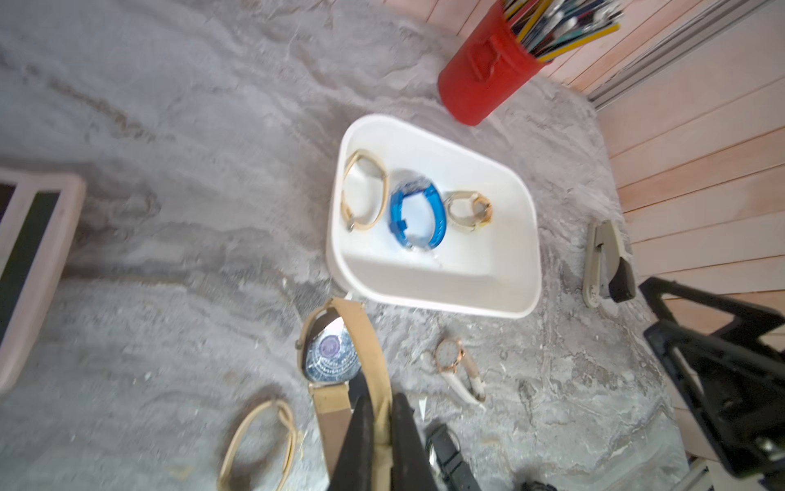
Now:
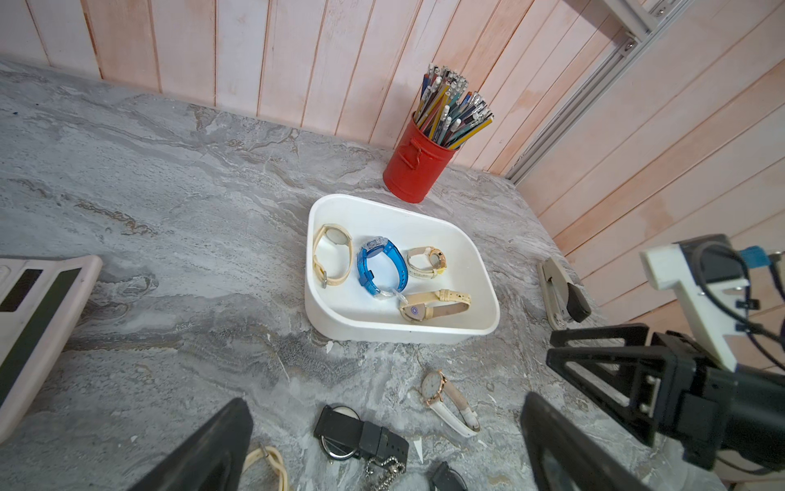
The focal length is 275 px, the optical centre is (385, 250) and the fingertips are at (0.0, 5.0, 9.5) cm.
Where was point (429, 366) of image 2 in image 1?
[448, 329]
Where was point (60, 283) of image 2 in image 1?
[38, 208]
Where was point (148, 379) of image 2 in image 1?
[157, 318]
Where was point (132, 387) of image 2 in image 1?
[141, 325]
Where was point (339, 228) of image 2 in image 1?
[375, 158]
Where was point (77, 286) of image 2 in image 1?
[58, 217]
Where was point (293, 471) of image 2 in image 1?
[302, 418]
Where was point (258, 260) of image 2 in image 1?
[275, 187]
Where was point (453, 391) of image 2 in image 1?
[467, 360]
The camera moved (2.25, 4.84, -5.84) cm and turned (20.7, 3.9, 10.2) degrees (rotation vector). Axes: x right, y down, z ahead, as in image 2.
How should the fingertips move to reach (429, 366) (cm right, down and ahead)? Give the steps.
Same point in image 1: (448, 329)
Lens distortion: small
With the camera's turn undone = (448, 329) rotated by (-20.7, -3.9, -10.2) degrees = (463, 438)
Disparity in y = 438 − 366 = 72 px
Pixels from centre = 438 − 250 = 188 px
Depth = (focal length × move down − pixels from centre × move ahead) / disparity = (275 × 4.84 − 188 × (-5.84)) / 72 = (1331 − (-1097.92)) / 72 = 2428.92 / 72 = 33.7 cm
Right of the camera ≈ 5.4 cm
Down from the camera ≈ 13.2 cm
From the fingertips = (right, down, depth) − fingertips = (5.4, 13.2, 33.7) − (0.0, 5.0, 9.5) = (5.4, 8.2, 24.2) cm
Between the fingers? no
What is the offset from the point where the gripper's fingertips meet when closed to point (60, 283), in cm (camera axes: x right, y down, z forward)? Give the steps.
Same point in image 1: (38, 208)
Lens distortion: small
With the camera's turn undone = (38, 208) rotated by (-20.7, -3.9, -10.2) degrees = (-30, 384)
Disparity in y = 384 − 283 = 101 px
Pixels from centre = 384 − 250 = 134 px
Depth = (focal length × move down − pixels from centre × move ahead) / disparity = (275 × 4.84 − 134 × (-5.84)) / 101 = (1331 − (-782.56)) / 101 = 2113.56 / 101 = 20.9 cm
Right of the camera ≈ -24.8 cm
Down from the camera ≈ 2.3 cm
From the fingertips = (right, down, depth) − fingertips = (-24.8, 2.3, 20.9) − (0.0, 5.0, 9.5) = (-24.8, -2.7, 11.4) cm
Between the fingers? no
